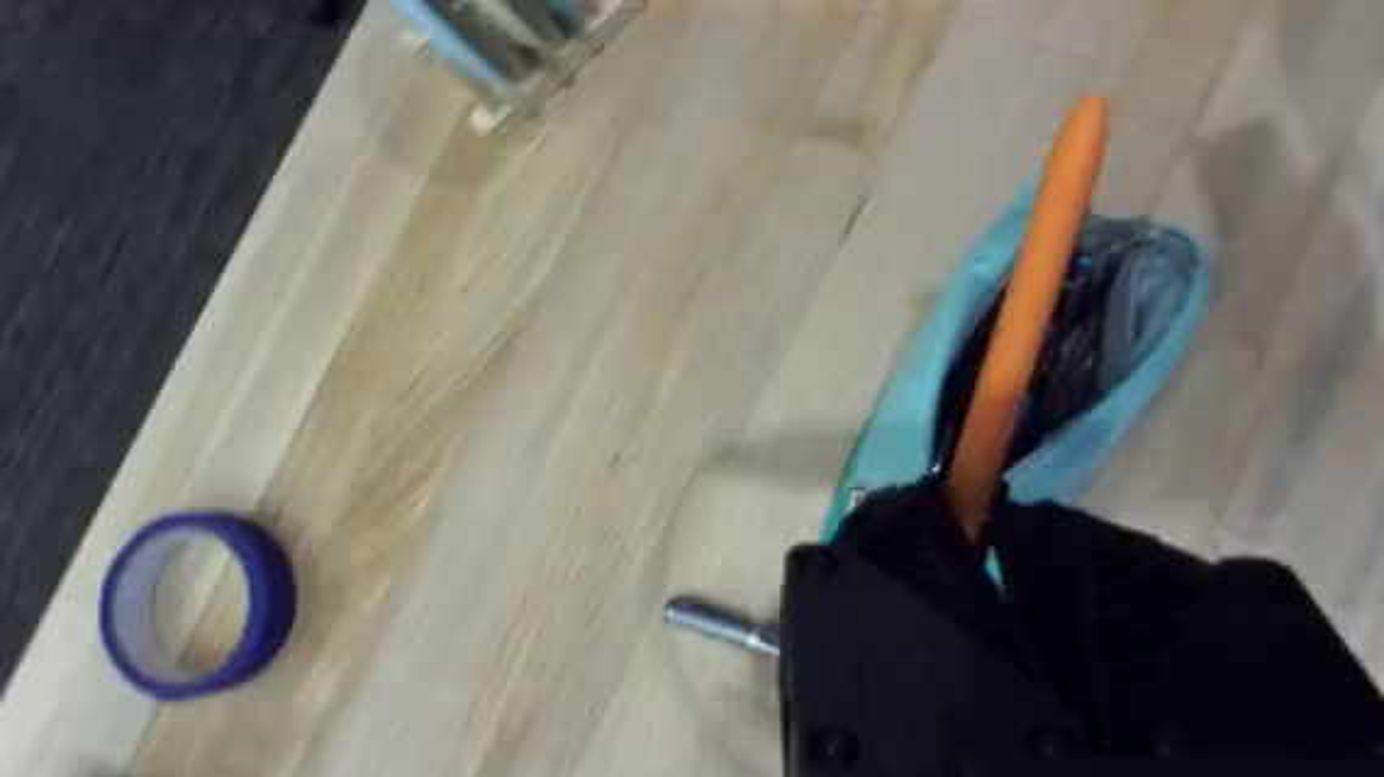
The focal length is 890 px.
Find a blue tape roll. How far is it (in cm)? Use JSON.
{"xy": [142, 658], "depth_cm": 47.4}
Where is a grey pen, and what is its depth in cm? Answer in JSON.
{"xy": [690, 612], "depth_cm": 44.0}
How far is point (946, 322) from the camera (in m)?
0.361
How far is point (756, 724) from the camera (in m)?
0.441
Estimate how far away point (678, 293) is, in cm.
47.0
